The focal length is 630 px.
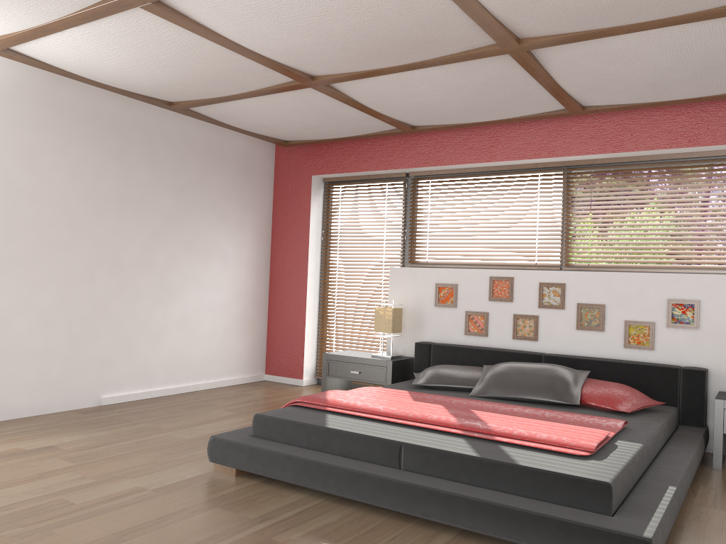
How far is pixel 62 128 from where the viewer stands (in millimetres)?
4593

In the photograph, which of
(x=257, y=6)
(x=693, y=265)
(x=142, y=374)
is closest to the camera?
(x=257, y=6)

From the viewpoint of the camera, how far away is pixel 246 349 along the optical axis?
247 inches

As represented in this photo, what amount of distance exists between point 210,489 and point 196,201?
3208mm

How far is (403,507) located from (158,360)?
329 cm

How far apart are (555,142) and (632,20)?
1.97m

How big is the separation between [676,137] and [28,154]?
15.1ft

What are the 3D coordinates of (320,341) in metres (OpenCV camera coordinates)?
(-0.43, 0.70, 6.35)

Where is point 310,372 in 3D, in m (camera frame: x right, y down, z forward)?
(-0.53, 1.02, 6.34)

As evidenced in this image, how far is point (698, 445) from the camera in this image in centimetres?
364

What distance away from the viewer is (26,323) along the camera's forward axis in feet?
14.5

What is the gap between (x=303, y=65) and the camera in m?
3.88

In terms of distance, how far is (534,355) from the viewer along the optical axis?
471 centimetres

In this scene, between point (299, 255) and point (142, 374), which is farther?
point (299, 255)

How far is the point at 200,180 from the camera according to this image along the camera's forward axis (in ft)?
18.7

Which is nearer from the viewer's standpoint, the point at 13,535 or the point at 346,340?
the point at 13,535

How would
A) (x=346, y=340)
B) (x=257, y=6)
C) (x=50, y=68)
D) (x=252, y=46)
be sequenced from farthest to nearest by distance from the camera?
(x=346, y=340), (x=50, y=68), (x=252, y=46), (x=257, y=6)

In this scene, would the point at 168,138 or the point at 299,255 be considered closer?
the point at 168,138

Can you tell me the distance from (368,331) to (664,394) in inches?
106

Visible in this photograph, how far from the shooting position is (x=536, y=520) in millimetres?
2399

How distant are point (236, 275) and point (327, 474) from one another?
3496 millimetres

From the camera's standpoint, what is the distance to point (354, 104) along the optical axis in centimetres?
465

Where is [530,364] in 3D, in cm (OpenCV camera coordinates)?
(114, 63, 426)
